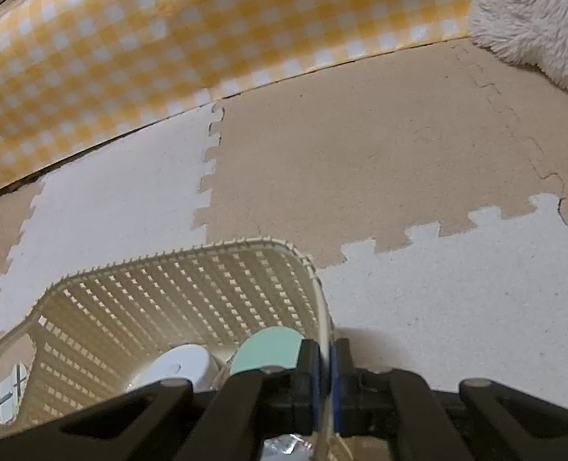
Of the surface at [143, 149] and the surface at [562, 312], the camera is closer to the surface at [562, 312].
The camera is separated from the surface at [189, 249] by 9 inches.
The estimated distance from the surface at [189, 249] to the surface at [7, 384] is 10 inches.
Straight-line distance, the surface at [270, 281] to the surface at [312, 48]: 15 inches.
The surface at [312, 48] appears at a camera distance of 20 inches.
Measured in 3D, the distance from the surface at [143, 149] to the surface at [562, 312] is 19 inches.
